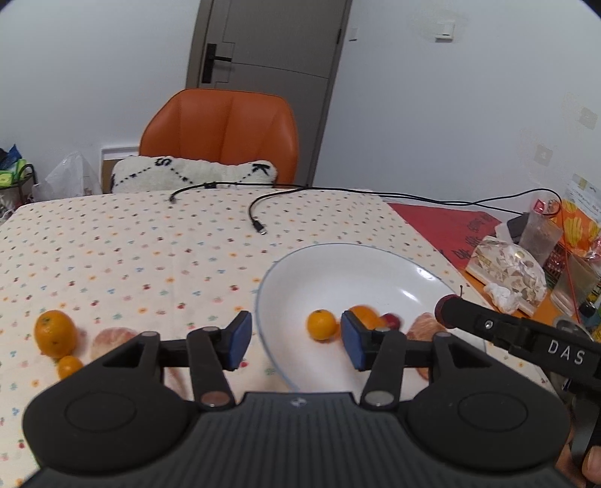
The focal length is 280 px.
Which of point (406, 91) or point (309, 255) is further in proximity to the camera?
point (406, 91)

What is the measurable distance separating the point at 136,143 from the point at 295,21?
3.833 feet

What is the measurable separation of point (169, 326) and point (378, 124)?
1.316 metres

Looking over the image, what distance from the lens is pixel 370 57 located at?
1.181 meters

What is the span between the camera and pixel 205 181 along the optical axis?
0.700 meters

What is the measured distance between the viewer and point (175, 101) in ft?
2.315

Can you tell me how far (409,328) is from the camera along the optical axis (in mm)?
252

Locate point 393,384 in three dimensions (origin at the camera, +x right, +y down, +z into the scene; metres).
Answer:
(0.026, 0.036, 0.066)

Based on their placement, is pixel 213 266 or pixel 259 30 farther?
pixel 259 30

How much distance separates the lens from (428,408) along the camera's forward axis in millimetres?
52

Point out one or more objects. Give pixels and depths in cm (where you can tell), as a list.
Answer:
- worktop (131, 255): 27.5 cm
- tissue box (506, 268): 33.0 cm
- blurred orange mandarin (364, 313)
- white ceramic plate (338, 262): 28.8 cm

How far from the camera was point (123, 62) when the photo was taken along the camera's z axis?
103.1cm

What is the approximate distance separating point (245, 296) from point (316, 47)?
168.6cm

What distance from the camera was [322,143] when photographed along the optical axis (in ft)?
5.675

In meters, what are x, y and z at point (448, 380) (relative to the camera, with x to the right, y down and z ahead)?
(0.040, 0.034, 0.061)

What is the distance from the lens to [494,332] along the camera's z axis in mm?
113

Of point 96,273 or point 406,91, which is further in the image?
point 406,91

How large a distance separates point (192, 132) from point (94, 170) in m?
0.992
